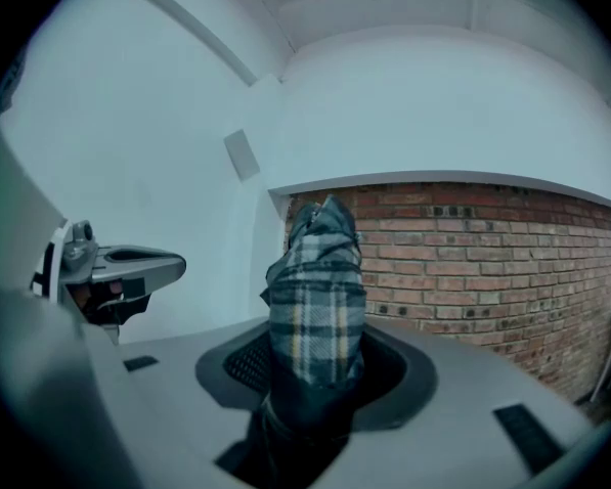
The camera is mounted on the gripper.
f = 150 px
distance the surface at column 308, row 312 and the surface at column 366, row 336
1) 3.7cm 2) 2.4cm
1) 3.7cm

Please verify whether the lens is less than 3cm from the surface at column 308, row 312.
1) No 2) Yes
1) No

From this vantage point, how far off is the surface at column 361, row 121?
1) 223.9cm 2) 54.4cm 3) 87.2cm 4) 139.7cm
2) 54.4cm

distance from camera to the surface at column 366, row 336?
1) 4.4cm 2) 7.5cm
2) 7.5cm

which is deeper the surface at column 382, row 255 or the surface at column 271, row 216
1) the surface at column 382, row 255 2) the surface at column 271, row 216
2) the surface at column 271, row 216

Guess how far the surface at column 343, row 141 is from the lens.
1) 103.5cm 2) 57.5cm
2) 57.5cm

